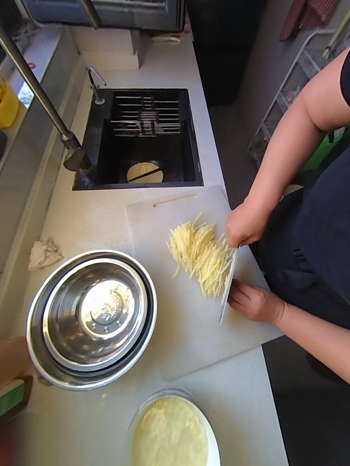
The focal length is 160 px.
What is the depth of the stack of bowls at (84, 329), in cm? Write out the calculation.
Edge pixels: (91, 251), (91, 389)
Actual span ≈ 31.4 cm
Span in the image = 389 − 251 = 138 px
Depth = focal length × actual span / span in the image = 160 × 31.4 / 138 = 36.4 cm
